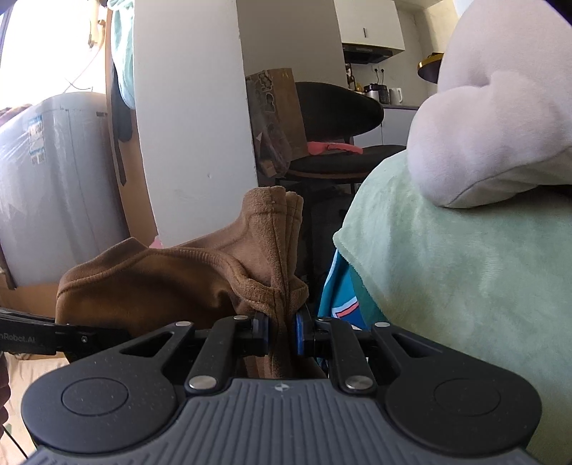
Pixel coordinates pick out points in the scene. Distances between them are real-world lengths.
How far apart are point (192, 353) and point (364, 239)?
0.722 feet

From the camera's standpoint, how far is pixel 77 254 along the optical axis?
2.014 feet

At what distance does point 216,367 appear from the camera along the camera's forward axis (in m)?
0.064

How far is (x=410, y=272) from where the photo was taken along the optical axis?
181mm

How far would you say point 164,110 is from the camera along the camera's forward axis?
435 mm

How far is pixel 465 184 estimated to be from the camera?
116 mm

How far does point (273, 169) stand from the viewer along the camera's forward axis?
576mm

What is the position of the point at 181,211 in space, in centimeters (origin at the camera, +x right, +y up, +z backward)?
(-21.9, 7.1, -51.8)

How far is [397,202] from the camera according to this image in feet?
0.691

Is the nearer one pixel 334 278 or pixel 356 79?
pixel 334 278

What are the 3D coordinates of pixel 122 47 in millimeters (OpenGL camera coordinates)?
(-479, 575, -495)

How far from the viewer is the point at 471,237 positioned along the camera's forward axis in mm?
132

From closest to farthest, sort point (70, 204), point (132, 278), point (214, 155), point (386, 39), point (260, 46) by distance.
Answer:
point (132, 278) < point (214, 155) < point (70, 204) < point (260, 46) < point (386, 39)

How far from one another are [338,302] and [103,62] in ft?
3.373

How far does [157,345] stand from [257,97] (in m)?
0.607

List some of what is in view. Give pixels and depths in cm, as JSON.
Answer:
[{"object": "fleecy green blanket", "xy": [465, 286], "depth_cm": 13.1}, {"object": "plush grey toy", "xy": [501, 143], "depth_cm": 8.4}]

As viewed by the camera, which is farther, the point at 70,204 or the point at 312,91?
the point at 312,91

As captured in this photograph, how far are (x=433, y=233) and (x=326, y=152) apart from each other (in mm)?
580
